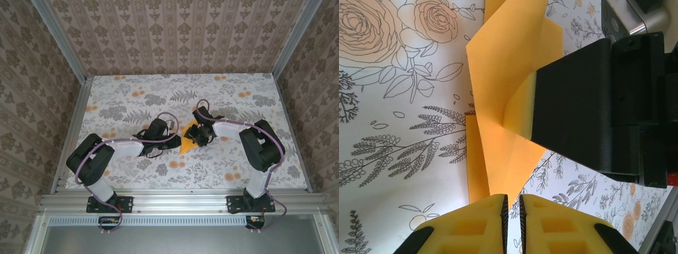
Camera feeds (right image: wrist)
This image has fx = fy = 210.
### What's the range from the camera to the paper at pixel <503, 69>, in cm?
Looks like 13.8 centimetres.

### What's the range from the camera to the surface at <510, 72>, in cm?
Looks like 14.4 centimetres.

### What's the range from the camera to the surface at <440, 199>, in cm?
Looks like 11.8 centimetres.

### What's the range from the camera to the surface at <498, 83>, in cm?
Looks like 13.6 centimetres.

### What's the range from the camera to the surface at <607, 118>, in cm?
Looks like 8.4 centimetres.

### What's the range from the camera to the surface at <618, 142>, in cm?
Looks like 8.3 centimetres.

